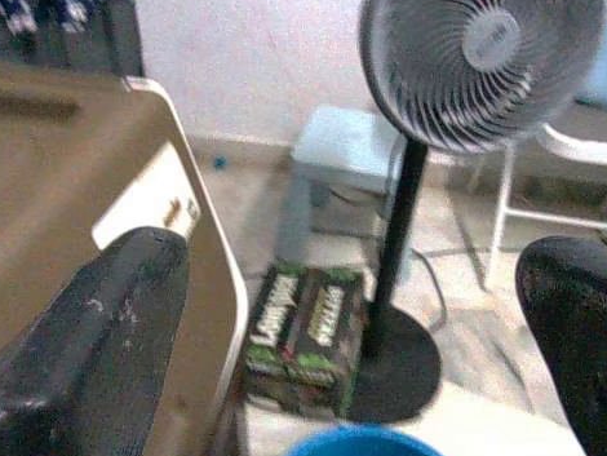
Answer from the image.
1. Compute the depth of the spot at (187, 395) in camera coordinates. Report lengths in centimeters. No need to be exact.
It's 32cm away.
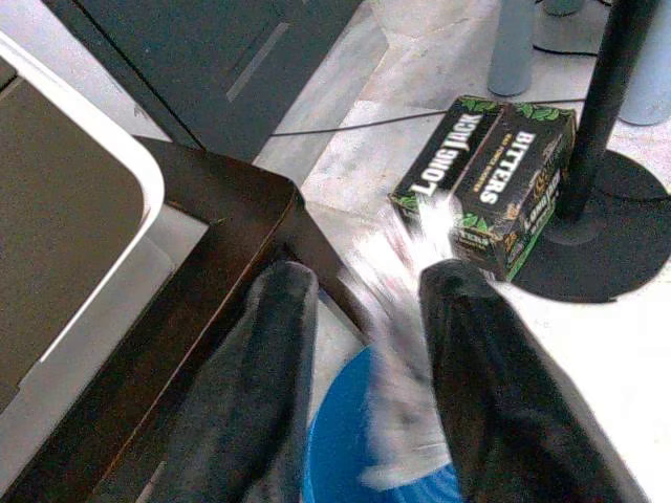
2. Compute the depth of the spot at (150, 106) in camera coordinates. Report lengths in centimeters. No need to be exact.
It's 74cm away.
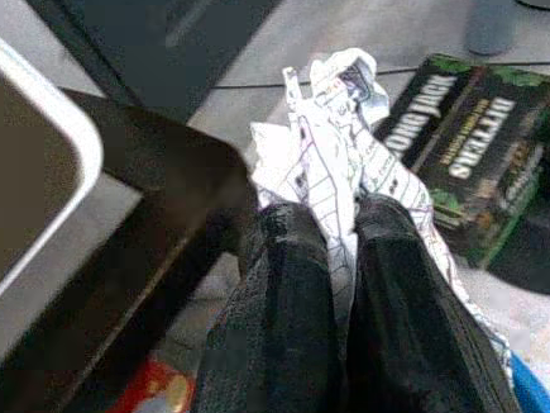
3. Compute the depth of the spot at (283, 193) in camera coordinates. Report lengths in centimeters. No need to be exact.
It's 9cm away.
